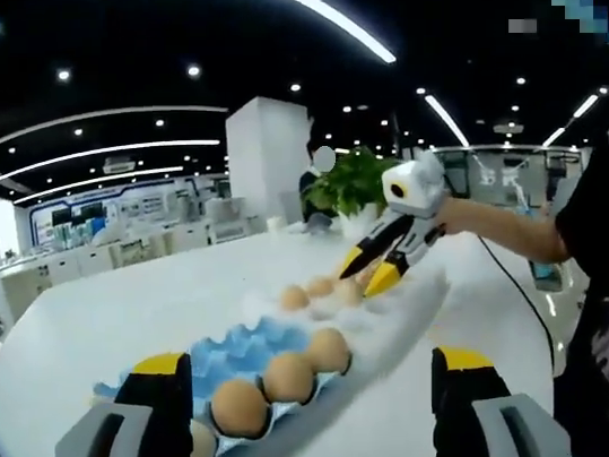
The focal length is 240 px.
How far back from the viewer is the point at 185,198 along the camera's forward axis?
10.627 ft

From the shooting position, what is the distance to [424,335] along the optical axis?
246 millimetres

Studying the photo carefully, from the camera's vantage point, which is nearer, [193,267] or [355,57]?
[193,267]

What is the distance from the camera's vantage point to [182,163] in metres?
5.257

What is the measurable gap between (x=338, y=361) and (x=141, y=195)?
603.6cm

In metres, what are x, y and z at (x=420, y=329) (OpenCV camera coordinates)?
(0.148, 0.127, 0.260)

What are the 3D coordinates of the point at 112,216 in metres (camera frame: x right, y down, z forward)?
(-4.382, -0.346, 4.185)

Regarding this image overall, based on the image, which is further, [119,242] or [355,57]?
[355,57]

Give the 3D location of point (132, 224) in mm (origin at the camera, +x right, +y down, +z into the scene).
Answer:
(-2359, -90, 2689)

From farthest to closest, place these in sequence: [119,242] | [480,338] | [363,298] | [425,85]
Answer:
[425,85], [119,242], [363,298], [480,338]

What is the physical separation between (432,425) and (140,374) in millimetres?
198

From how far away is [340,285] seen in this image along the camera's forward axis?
32.0cm

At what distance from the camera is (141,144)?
396.5 cm

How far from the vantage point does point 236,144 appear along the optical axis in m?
3.846

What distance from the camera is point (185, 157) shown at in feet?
17.203

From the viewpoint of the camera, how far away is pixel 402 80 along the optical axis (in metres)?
3.178

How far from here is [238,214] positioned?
3111mm

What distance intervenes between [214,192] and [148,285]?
18.316 ft

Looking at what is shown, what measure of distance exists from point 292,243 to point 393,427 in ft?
2.599

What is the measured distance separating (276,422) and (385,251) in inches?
10.47

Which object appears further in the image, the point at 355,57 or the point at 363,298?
the point at 355,57

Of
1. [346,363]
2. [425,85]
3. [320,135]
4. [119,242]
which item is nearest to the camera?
[346,363]

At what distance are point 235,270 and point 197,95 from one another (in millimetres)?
3740
